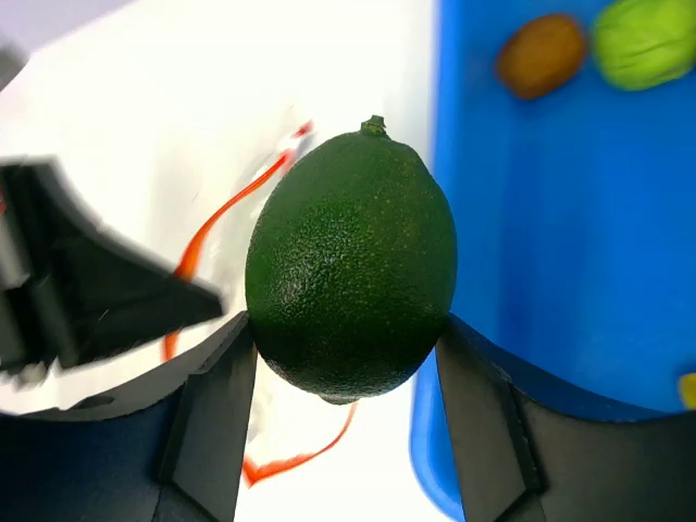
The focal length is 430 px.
Prompt: Set the gripper width for the dark green lime: how wide is it? Report lengths in mm. A rough figure will do.
Response: 72mm

Prompt: If you measured from the camera, would the dark green lime or the brown fruit be closer?
Response: the dark green lime

